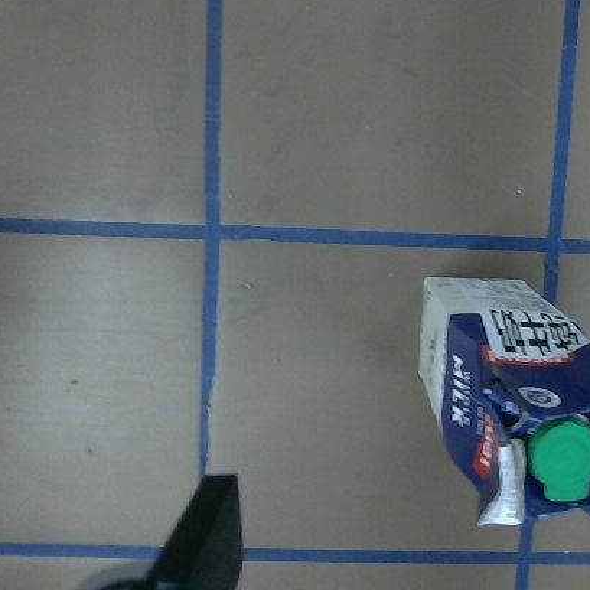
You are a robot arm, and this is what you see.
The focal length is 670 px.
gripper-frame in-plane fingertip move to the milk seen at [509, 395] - Right by 4 cm / down by 2 cm.
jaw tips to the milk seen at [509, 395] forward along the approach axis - 12 cm.
